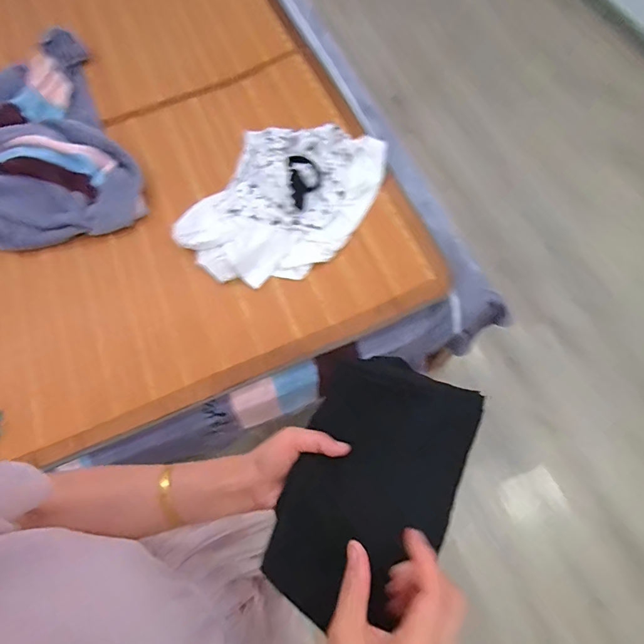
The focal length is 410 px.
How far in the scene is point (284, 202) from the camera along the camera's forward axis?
38.76 inches

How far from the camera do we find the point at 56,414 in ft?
2.952

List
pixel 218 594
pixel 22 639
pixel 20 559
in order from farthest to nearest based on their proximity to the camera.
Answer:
pixel 218 594 → pixel 20 559 → pixel 22 639

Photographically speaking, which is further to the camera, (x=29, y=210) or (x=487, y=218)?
(x=487, y=218)

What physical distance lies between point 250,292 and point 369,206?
0.365 meters

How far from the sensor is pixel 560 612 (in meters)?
1.165

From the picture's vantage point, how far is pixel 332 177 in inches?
40.30

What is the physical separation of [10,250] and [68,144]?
0.981 ft

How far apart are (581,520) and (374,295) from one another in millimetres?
966

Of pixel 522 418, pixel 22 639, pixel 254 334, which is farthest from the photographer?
pixel 522 418

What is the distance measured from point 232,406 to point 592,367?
1.180m

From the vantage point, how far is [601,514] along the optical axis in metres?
1.210

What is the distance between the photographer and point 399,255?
94.6cm

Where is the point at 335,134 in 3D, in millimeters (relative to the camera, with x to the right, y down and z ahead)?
(34, -469, 1029)

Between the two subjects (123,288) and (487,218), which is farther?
(487,218)

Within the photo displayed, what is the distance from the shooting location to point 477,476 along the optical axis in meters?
1.386

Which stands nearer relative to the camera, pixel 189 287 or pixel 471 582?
pixel 189 287

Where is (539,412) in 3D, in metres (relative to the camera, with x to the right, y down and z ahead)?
(0.726, 0.302, 1.373)

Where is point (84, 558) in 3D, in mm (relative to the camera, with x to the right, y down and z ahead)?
(-143, 142, 248)

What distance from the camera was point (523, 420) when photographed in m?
1.386

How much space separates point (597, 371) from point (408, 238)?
87.9cm

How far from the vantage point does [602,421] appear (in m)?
1.279

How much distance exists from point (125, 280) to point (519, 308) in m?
1.304
